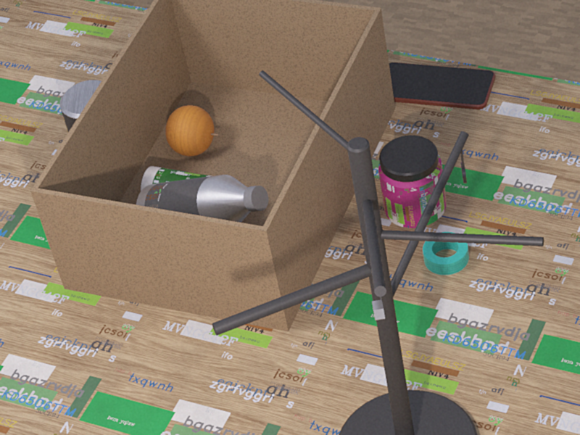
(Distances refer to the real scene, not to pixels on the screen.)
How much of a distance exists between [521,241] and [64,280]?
723 mm

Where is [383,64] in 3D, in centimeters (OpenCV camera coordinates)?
(12.0, -19.5, 228.3)

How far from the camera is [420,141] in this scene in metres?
2.165

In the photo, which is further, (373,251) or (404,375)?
(404,375)

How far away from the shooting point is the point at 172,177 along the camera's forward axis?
2248mm

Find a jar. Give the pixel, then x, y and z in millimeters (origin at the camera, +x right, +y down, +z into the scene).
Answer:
(409, 179), at (143, -45, 2134)

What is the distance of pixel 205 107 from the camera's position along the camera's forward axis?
7.905 feet

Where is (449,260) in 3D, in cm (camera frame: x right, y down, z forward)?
(18.9, 5.1, 212.2)

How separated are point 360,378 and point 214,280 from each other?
0.207 metres

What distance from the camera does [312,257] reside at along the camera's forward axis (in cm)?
214.5

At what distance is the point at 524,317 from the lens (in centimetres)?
206.7

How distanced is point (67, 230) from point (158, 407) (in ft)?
0.796

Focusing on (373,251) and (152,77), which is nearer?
(373,251)

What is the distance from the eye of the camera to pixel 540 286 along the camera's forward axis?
2098 millimetres

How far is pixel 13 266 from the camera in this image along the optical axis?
2.251 metres

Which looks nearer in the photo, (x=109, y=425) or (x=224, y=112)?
(x=109, y=425)

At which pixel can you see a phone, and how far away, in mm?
[441,85], 2363 mm

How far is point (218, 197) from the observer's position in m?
2.113

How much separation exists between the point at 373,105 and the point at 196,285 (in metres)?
0.352
